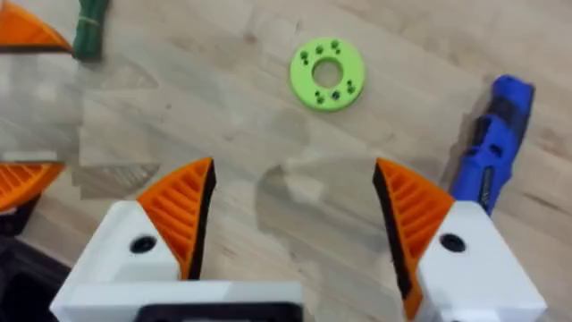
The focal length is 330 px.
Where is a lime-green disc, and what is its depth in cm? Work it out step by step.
Location: (326, 73)
Endpoints: (290, 74), (364, 74)
Apparent size = 364 − 290 = 74 px
Physical size ≈ 8.8 cm
Distance from the camera = focal length × physical size ÷ apparent size = 330 × 8.8 ÷ 74 = 39.2 cm
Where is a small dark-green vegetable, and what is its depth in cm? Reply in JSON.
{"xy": [89, 32], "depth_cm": 39.8}
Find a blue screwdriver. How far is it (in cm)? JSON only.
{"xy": [496, 142], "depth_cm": 36.5}
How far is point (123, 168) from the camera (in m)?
0.41
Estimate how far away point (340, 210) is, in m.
0.41
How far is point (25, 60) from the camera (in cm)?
41.6
